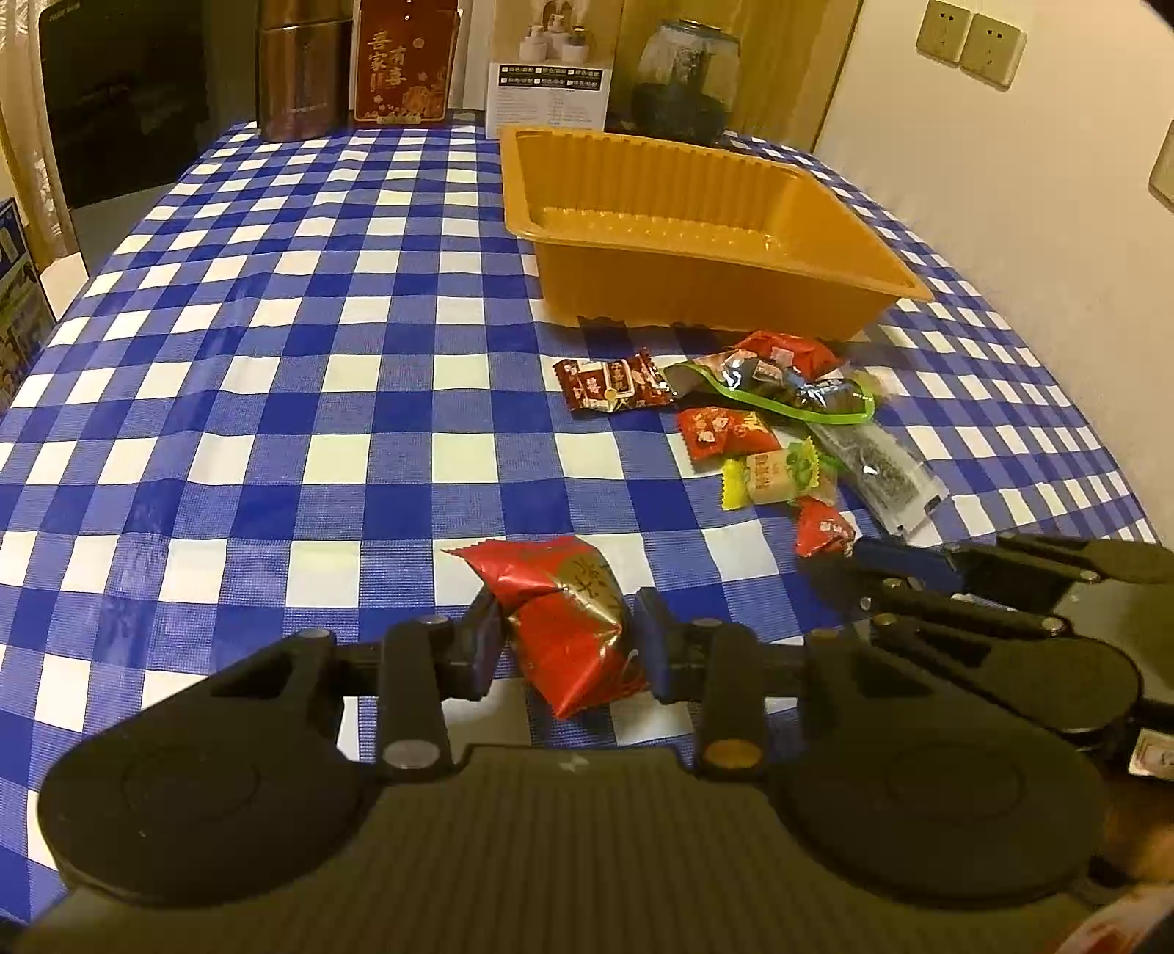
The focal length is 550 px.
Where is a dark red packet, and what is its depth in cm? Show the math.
Position in the image: (560, 597)
Endpoints: (518, 541), (614, 700)
Size in pixels = √((614 − 518)² + (700 − 541)²) = 186 px
True size ≈ 5.1 cm
Distance = focal length × true size ÷ size in pixels = 550 × 5.1 ÷ 186 = 15.1 cm
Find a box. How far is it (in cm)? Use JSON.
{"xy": [552, 51], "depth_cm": 45.1}
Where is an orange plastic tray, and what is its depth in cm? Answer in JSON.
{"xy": [703, 249], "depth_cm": 25.7}
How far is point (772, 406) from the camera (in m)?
0.251
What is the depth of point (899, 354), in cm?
35.0
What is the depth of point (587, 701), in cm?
13.0
